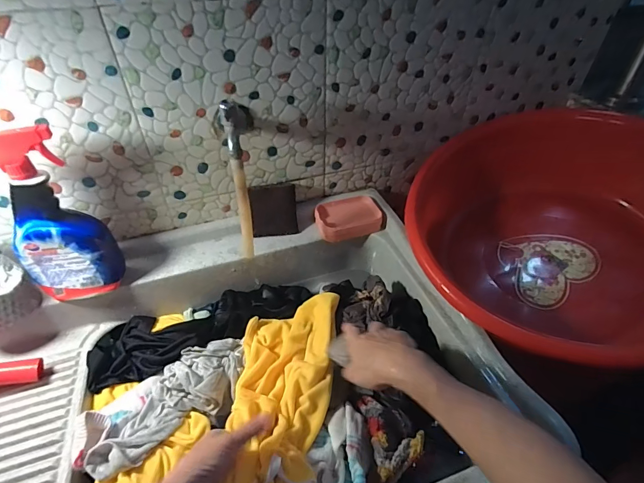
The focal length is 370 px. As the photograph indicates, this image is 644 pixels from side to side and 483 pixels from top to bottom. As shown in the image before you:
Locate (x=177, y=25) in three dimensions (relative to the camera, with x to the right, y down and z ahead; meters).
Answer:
(-0.193, -0.285, 0.507)

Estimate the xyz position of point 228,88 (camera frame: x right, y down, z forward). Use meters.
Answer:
(-0.143, -0.233, 0.581)

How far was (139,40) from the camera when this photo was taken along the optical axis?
503mm

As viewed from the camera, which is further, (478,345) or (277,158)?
(277,158)

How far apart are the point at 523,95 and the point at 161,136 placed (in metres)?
0.71

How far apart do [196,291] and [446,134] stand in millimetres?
597

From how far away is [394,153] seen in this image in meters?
0.77

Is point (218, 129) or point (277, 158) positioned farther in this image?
point (277, 158)

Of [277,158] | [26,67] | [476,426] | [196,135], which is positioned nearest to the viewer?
[476,426]

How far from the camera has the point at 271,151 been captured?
0.68m

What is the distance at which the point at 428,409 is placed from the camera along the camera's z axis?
1.239 ft

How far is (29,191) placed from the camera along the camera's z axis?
510 millimetres

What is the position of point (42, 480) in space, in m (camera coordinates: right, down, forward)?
(-0.359, 0.307, 0.465)

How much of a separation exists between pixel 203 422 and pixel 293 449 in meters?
0.17

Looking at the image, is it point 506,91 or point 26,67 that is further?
point 506,91

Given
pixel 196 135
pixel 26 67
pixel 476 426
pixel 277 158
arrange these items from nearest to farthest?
pixel 476 426, pixel 26 67, pixel 196 135, pixel 277 158

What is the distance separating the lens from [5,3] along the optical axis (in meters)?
0.44

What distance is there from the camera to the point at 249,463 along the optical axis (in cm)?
42.2

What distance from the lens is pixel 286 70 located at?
1.948 ft

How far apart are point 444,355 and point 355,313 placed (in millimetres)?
159

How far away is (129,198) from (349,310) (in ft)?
1.40

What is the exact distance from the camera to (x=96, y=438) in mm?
506

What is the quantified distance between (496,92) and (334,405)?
67.3 cm
